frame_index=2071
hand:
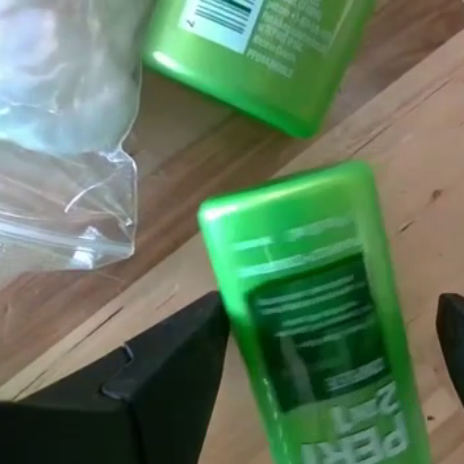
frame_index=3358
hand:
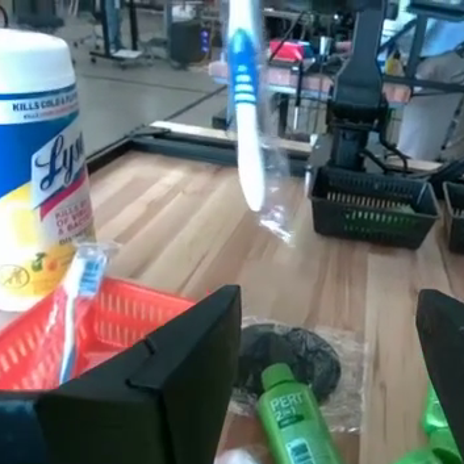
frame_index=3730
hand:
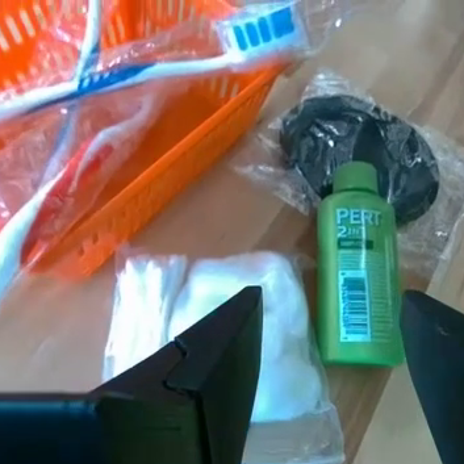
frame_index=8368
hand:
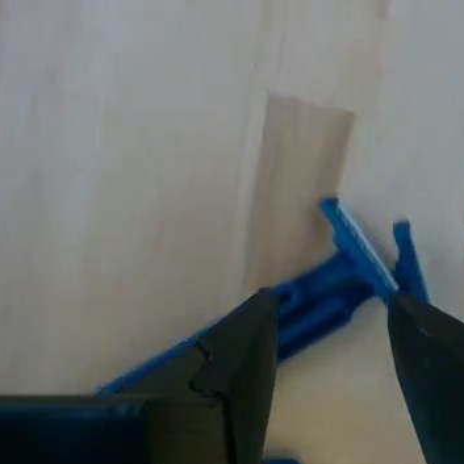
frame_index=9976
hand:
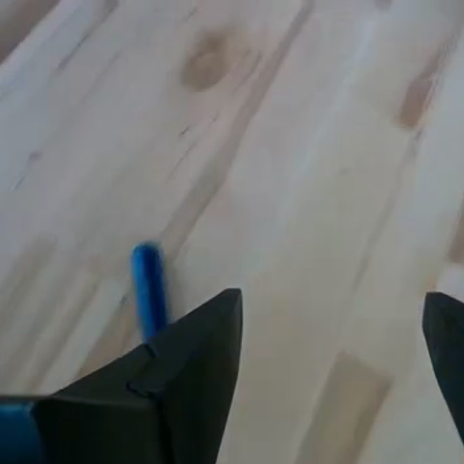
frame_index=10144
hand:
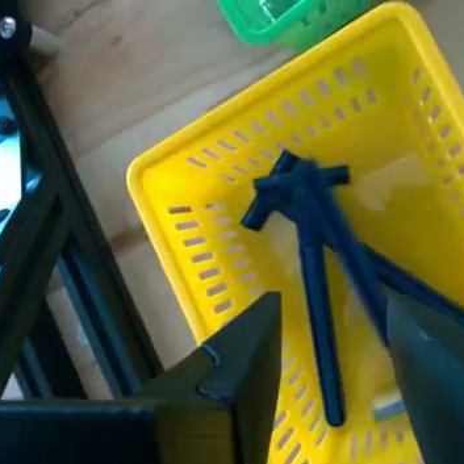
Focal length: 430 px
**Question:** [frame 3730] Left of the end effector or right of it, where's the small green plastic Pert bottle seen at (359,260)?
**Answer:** Right

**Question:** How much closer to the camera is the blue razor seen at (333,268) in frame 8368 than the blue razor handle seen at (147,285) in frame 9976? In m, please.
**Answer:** 0.024 meters

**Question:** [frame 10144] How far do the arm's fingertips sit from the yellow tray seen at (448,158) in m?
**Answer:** 0.083 meters

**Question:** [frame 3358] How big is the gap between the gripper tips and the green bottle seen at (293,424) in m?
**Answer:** 0.184 meters

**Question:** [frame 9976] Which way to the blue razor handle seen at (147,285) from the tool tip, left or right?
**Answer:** Left

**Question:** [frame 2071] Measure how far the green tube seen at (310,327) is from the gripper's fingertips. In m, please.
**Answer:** 0.024 meters

